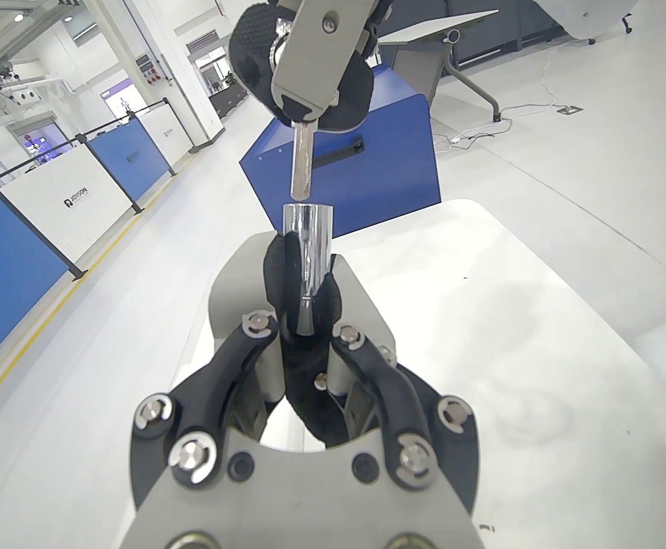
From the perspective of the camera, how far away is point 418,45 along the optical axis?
2.243 m

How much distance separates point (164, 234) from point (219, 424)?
3373 millimetres

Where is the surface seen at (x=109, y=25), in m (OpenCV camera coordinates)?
(-3.428, -3.852, 3.792)

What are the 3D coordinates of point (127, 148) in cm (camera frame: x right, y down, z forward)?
(-309.2, -190.0, 397.9)

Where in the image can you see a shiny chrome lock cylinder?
(306, 241)

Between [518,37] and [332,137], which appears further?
[518,37]

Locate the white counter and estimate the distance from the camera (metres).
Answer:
(512, 313), 0.399 metres

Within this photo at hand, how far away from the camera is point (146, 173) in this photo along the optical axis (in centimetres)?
429.7

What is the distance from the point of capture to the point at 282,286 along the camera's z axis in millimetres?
110

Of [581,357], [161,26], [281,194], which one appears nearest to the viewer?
[581,357]

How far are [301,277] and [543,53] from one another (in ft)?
15.120

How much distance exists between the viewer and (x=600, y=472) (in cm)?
25.3

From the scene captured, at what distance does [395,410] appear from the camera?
0.071 m

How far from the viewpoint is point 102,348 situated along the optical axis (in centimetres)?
172.1

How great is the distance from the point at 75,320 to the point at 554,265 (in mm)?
3137

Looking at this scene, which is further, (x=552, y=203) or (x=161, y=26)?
(x=161, y=26)

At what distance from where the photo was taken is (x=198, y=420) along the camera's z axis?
0.064 metres

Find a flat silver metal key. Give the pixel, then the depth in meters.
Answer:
(301, 160), 0.113 meters

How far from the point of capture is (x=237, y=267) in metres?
0.098

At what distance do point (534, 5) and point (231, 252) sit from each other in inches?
175.70
